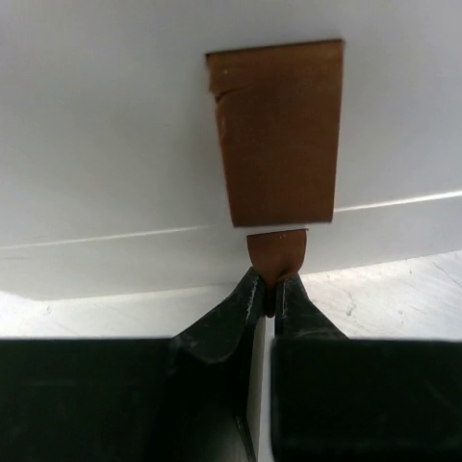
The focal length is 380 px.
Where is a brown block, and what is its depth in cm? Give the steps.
Pixel: (277, 93)
Edge pixels: (220, 141), (337, 130)
Apparent size = sqrt((337 - 220)^2 + (141 - 130)^2) = 118 px
Physical size: about 2.2 cm
Distance = focal length * physical size / apparent size = 380 * 2.2 / 118 = 7.1 cm
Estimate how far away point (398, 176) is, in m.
0.100
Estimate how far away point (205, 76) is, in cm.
6.4
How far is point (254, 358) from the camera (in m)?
0.090
